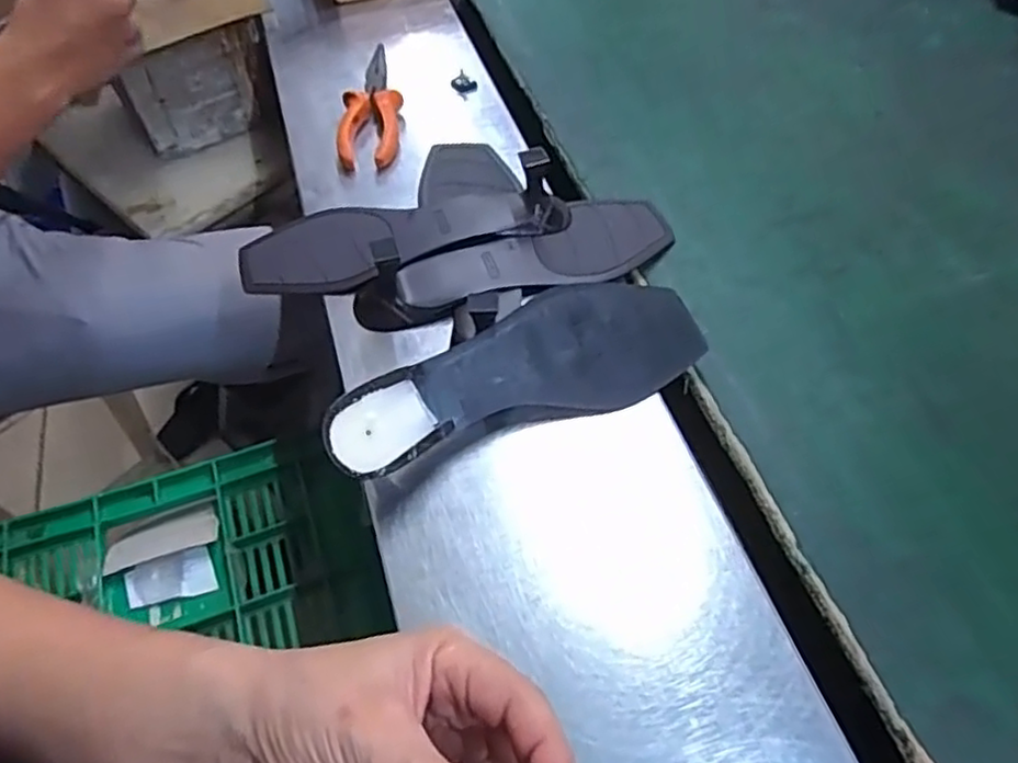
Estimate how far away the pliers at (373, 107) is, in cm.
65.1
